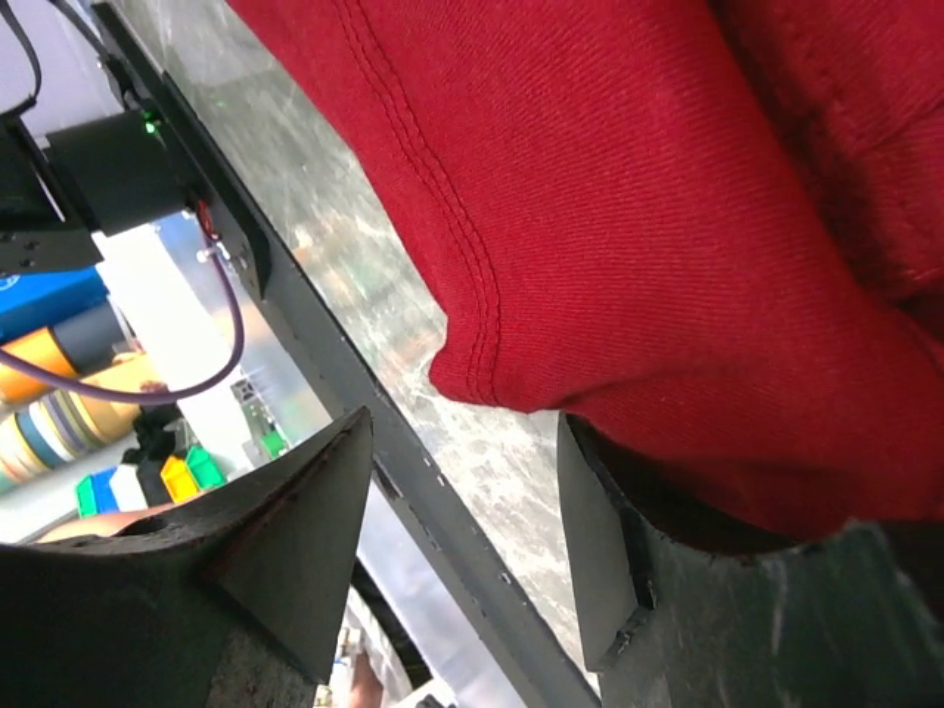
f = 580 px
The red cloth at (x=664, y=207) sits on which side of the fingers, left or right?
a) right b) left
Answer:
a
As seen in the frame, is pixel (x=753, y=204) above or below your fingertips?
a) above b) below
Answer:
a
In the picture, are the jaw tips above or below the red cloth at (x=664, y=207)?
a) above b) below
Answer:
b
